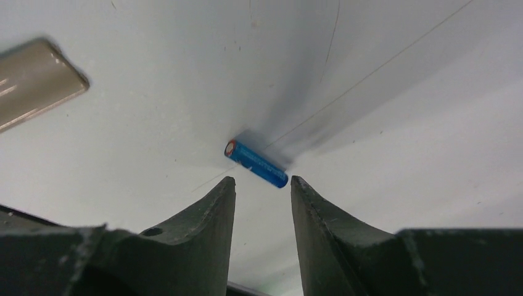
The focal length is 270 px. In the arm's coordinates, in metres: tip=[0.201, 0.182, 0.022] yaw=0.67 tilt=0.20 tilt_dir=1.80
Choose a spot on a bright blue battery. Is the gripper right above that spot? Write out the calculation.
Bright blue battery: at (238, 152)
Spot straight below the gripper: (261, 172)
Offset right in the picture ~ -0.012 m
Offset up in the picture ~ 0.015 m
Picture right, in the arm's axes = (cos(yaw), sin(yaw)) = (cos(0.67), sin(0.67)) = (0.784, 0.621)
Picture up, in the arm's axes = (-sin(yaw), cos(yaw)) = (-0.621, 0.784)
Move = offset right * picture right + offset up * picture up = -0.012 * (0.784, 0.621) + 0.015 * (-0.621, 0.784) = (-0.019, 0.004) m
New position = tip + move = (0.201, 0.182) + (-0.019, 0.004) = (0.182, 0.186) m
Length of the move = sqrt((-0.019)**2 + 0.004**2) = 0.019 m
Lined up (within 0.02 m)? 0.019 < 0.02, so yes
